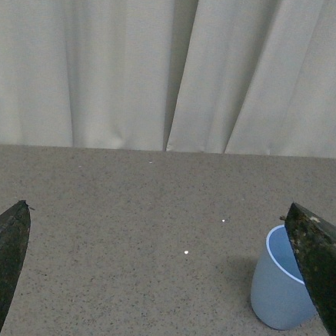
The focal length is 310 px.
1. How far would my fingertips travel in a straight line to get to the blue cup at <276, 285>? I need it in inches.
Roughly 10.9 in
